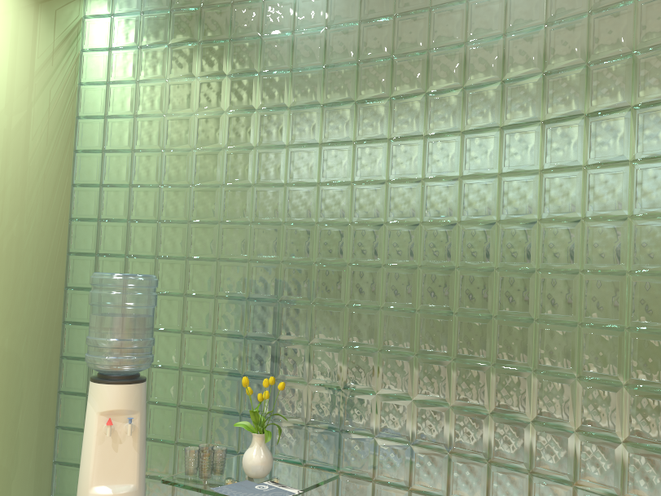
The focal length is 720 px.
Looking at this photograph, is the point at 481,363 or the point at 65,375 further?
the point at 65,375

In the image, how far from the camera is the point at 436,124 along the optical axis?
3.26m

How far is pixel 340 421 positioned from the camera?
347 centimetres

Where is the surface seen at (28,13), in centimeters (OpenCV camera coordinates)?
(-160, -125, 387)

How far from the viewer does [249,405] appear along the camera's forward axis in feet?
12.3

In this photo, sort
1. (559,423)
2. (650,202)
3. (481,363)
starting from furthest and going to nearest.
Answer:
(481,363) > (559,423) > (650,202)

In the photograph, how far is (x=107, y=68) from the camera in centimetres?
422

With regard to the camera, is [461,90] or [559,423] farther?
[461,90]

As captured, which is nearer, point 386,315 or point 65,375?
point 386,315

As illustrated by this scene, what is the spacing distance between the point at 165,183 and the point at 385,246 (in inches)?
54.6

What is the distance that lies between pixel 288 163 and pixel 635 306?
187cm

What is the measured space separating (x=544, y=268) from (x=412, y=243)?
26.5 inches

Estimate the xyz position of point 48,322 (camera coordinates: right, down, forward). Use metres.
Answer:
(-1.59, 0.42, 4.11)

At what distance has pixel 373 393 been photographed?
11.1 ft

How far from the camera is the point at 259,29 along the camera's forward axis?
3.85m

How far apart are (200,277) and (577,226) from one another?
2.04 m

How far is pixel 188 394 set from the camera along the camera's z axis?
391cm

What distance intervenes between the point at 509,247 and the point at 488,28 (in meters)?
0.96

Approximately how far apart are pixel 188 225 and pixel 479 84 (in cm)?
176

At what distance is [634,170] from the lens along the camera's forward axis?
2.56 m

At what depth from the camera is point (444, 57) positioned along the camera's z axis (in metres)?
3.26

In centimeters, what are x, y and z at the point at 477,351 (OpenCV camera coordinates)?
(62, 44, 305)

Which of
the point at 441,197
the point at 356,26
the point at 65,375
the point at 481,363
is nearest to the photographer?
the point at 481,363
